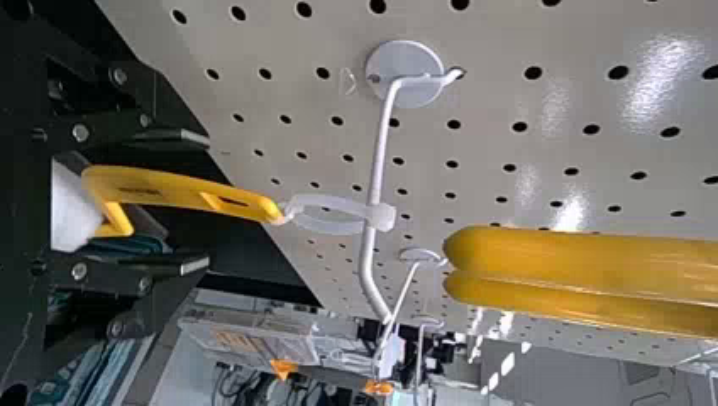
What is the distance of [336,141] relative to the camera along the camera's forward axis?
201 millimetres

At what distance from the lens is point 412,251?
28.7cm

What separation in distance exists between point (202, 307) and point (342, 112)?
17.6cm

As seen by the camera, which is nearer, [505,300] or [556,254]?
[556,254]

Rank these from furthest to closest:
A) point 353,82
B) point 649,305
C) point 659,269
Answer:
1. point 353,82
2. point 649,305
3. point 659,269

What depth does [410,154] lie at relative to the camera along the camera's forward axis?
197 millimetres

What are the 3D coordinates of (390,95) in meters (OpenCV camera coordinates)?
(0.013, -0.043, 0.149)

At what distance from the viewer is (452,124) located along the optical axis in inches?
6.94

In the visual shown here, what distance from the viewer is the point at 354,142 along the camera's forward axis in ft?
0.652

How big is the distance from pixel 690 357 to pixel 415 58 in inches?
17.44

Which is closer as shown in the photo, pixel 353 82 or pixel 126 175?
pixel 126 175

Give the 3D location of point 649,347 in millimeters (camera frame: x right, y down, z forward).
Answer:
(293, 148, 366)

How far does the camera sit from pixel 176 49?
0.172m

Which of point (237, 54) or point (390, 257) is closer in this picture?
point (237, 54)

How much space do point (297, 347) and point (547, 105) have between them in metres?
0.213

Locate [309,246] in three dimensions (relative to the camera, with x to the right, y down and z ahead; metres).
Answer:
(-0.045, 0.040, 0.329)

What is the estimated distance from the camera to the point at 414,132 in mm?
182

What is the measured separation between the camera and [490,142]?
177 millimetres

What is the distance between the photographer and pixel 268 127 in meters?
0.204

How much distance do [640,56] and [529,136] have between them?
0.050 metres

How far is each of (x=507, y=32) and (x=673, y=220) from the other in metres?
0.149

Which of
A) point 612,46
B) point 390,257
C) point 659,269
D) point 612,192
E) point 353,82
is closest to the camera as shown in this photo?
point 659,269

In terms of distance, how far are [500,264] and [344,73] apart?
0.373 ft
